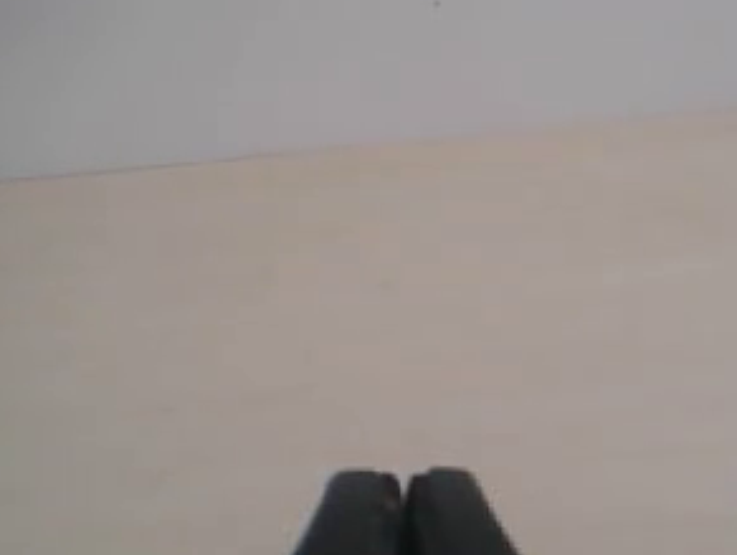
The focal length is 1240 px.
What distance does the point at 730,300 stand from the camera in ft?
1.74

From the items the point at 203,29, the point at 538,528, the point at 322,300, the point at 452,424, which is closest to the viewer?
the point at 538,528

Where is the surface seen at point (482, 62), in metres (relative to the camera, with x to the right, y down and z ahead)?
(0.062, -0.117, 0.670)

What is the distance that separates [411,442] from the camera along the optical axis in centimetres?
46.1

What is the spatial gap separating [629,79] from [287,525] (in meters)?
0.36

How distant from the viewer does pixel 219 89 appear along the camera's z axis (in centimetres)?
66.6

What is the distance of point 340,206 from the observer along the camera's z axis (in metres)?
0.63

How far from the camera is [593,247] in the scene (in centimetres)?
57.9

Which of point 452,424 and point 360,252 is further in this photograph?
point 360,252

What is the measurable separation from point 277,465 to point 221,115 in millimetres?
272

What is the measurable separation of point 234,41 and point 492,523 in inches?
22.44

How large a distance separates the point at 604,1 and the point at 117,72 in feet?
0.85

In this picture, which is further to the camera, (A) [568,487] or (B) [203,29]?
(B) [203,29]

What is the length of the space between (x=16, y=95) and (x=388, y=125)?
0.651 ft

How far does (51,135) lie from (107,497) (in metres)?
0.28

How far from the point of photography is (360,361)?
509 millimetres

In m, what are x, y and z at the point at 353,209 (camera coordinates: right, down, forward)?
(-0.008, -0.035, 0.628)

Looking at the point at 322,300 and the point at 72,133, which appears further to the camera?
the point at 72,133

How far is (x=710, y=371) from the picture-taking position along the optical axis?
48.8 cm

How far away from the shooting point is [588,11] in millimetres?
659

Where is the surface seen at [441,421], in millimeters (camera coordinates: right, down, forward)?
(28, 54, 471)

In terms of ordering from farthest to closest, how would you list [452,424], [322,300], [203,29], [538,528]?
1. [203,29]
2. [322,300]
3. [452,424]
4. [538,528]

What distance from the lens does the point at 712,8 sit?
665 mm
